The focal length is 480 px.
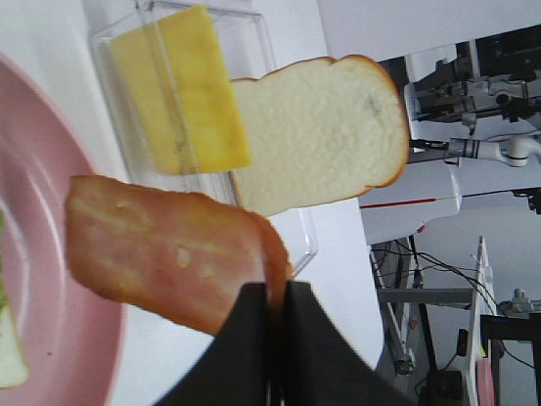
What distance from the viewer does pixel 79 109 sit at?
0.26m

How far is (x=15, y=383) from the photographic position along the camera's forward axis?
188 mm

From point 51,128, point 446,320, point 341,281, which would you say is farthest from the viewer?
point 446,320

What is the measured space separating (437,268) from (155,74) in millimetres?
3264

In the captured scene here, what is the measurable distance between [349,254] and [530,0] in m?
0.35

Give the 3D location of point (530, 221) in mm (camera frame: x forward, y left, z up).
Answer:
(2848, -1522, -108)

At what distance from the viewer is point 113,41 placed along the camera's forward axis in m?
0.27

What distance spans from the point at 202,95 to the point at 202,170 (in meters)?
0.04

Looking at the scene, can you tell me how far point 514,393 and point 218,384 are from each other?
241.6cm

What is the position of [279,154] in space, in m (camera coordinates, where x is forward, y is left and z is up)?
(0.350, -0.006, 0.036)

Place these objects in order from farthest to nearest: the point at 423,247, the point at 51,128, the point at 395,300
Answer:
the point at 423,247
the point at 395,300
the point at 51,128

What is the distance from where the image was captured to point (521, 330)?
5.978 feet

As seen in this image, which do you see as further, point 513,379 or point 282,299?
point 513,379

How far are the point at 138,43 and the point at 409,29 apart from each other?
434 mm

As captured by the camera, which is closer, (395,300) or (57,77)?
(57,77)

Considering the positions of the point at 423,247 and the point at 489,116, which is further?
the point at 423,247

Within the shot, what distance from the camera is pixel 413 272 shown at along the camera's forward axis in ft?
10.97

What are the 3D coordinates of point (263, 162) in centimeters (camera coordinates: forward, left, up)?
(35.4, 0.5, 3.0)

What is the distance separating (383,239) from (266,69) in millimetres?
1616

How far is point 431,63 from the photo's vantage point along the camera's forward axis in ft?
4.66

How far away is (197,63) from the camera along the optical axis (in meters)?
0.24

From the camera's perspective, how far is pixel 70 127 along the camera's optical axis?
0.683ft

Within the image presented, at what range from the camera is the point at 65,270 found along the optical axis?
0.22 m
